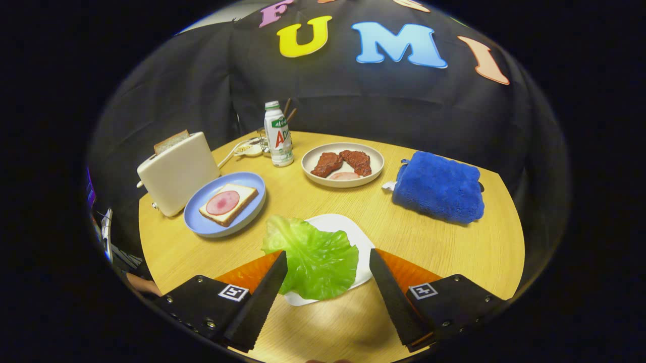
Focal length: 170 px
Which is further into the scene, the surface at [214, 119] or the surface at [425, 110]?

The surface at [214, 119]

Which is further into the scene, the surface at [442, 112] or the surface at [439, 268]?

The surface at [442, 112]

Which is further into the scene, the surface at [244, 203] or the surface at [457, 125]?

The surface at [457, 125]

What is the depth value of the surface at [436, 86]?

33.4 cm

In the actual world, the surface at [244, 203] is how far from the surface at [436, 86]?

64.5 cm

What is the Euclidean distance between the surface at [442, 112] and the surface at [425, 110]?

6.3 cm

